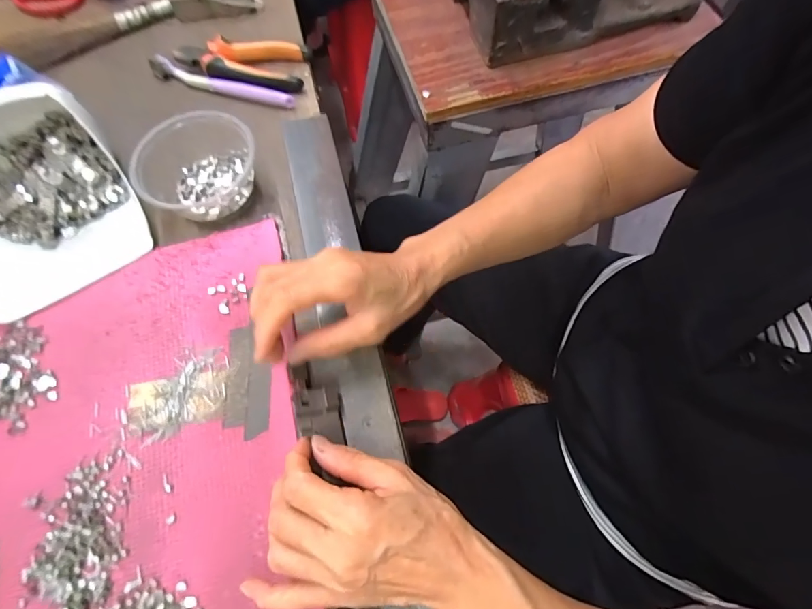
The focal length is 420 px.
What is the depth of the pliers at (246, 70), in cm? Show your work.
Opposite edges: (172, 52), (303, 81)
Real size across the view ~ 15.1 cm
Size in the image = sqrt((303 - 172)**2 + (81 - 52)**2) = 134 px
Distance from the camera = focal length * real size / size in the image = 420 * 15.1 / 134 = 47.3 cm
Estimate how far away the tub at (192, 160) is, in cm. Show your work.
Opposite edges: (128, 169), (254, 169)
Real size across the view ~ 11.9 cm
Size in the image = 254 - 128 = 126 px
Distance from the camera = focal length * real size / size in the image = 420 * 11.9 / 126 = 39.7 cm
